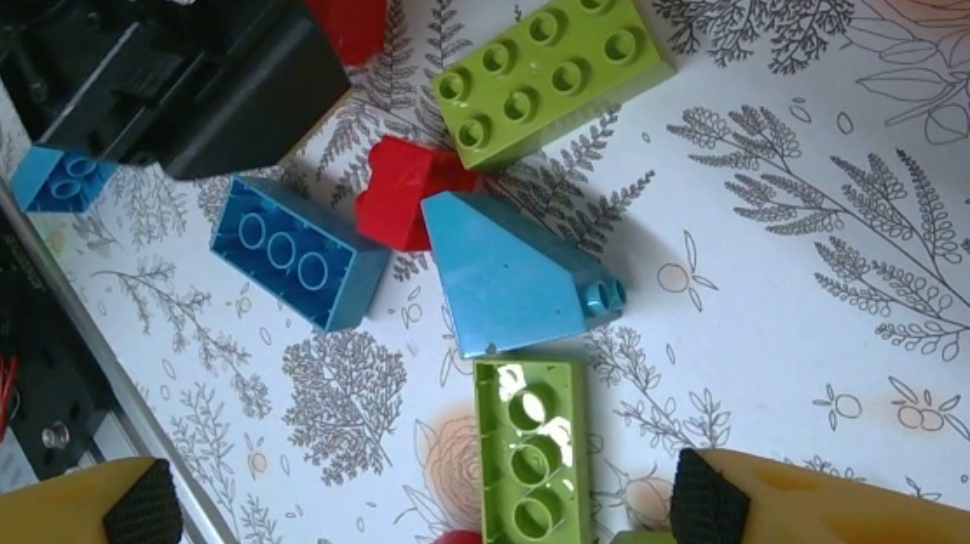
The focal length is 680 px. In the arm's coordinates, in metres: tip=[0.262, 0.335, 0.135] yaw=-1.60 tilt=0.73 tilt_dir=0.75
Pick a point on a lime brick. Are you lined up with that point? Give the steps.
Lime brick: pixel (529, 485)
Spot straight below the gripper: (643, 366)
Offset right in the image ≈ -0.031 m
Offset up in the image ≈ -0.035 m
Image right, in the arm's axes = (cos(yaw), sin(yaw)) = (cos(-1.60), sin(-1.60)) = (-0.029, -1.000)
Image up, in the arm's axes = (-sin(yaw), cos(yaw)) = (1.000, -0.029)
Move = offset right × image right + offset up × image up = -0.031 × (-0.029, -1.000) + (-0.035) × (1.000, -0.029) = (-0.034, 0.032) m
New position = tip + move = (0.262, 0.335) + (-0.034, 0.032) = (0.228, 0.367) m
Distance to move = √((-0.034)² + 0.032²) = 0.047 m
Lined up (within 0.02 m)? 0.047 ≥ 0.02, so no
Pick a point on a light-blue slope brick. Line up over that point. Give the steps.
Light-blue slope brick: pixel (512, 271)
Spot straight below the gripper: (643, 366)
Offset right in the image ≈ -0.026 m
Offset up in the image ≈ 0.028 m
Image right, in the arm's axes = (cos(yaw), sin(yaw)) = (cos(-1.60), sin(-1.60)) = (-0.029, -1.000)
Image up, in the arm's axes = (-sin(yaw), cos(yaw)) = (1.000, -0.029)
Move = offset right × image right + offset up × image up = -0.026 × (-0.029, -1.000) + 0.028 × (1.000, -0.029) = (0.029, 0.025) m
New position = tip + move = (0.262, 0.335) + (0.029, 0.025) = (0.291, 0.360) m
Distance to move = √(0.029² + 0.025²) = 0.038 m
Lined up to begin with (within 0.02 m)? 0.038 ≥ 0.02, so no
